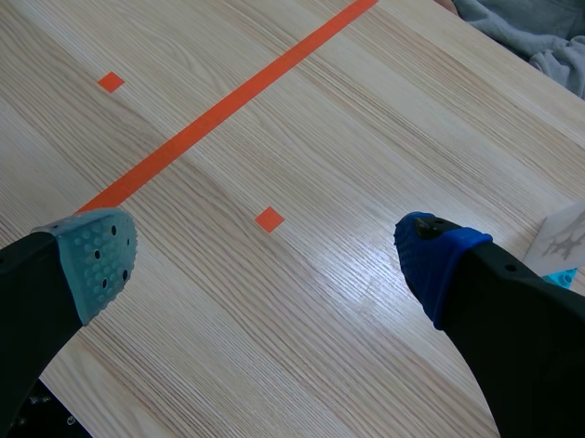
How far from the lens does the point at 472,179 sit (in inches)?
14.90

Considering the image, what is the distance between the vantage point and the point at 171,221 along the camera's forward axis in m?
0.321

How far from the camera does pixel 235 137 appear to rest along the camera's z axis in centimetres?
36.2

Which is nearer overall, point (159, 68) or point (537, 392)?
point (537, 392)

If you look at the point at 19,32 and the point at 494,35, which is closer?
the point at 19,32

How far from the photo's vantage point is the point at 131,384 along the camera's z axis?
26.9cm

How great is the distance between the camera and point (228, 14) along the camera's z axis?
42.5cm

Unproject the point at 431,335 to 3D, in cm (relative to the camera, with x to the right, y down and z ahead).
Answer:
(11.9, 10.0, 31.1)

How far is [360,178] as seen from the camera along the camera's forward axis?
1.188 feet

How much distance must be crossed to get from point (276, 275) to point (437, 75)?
0.312 metres

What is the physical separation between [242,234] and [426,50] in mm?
329

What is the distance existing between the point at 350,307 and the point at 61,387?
0.226m

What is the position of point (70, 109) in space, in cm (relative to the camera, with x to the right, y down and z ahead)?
(-21.5, -10.6, 35.0)

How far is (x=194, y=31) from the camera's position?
0.408m

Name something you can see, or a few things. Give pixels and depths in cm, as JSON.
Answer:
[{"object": "white leaf card", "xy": [568, 238], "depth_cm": 30.7}]

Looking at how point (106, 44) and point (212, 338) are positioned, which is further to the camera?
point (106, 44)

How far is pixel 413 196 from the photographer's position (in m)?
0.362

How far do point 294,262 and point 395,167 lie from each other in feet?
0.485
